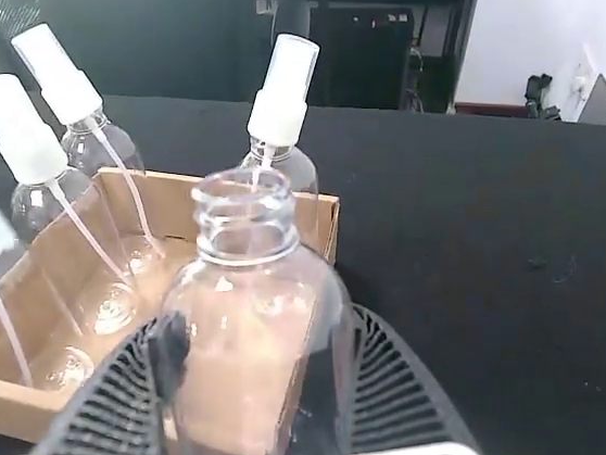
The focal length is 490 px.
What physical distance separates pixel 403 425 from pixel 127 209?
23.4cm

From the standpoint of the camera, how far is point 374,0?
1.526m

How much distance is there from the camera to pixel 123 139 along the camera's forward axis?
0.256 meters

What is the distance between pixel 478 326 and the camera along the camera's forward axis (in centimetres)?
26.8

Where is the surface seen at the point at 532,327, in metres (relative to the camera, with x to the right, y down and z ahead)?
(0.122, 0.053, 0.267)

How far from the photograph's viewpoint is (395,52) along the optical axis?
1.532 metres

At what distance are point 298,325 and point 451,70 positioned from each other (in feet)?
5.657

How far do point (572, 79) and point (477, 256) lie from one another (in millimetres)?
1187

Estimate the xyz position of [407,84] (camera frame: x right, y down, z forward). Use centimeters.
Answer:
(34.4, -47.2, 164.5)

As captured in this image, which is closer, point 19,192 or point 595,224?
point 19,192

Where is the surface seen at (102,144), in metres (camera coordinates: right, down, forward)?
(-0.102, -0.042, 0.248)

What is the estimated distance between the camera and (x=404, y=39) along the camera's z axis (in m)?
1.511

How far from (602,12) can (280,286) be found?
51.79 inches

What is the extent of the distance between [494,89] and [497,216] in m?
1.434

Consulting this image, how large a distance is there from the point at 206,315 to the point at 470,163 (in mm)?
311

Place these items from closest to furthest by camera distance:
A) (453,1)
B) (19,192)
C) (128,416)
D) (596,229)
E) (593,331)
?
(128,416) → (19,192) → (593,331) → (596,229) → (453,1)

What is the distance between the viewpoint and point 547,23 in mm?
1393

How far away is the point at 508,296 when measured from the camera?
28.2cm

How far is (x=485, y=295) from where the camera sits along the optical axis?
282 mm

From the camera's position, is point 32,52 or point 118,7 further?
point 118,7

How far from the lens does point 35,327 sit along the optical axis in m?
0.230

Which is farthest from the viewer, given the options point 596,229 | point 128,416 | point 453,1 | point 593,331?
point 453,1

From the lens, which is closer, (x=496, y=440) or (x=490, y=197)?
(x=496, y=440)
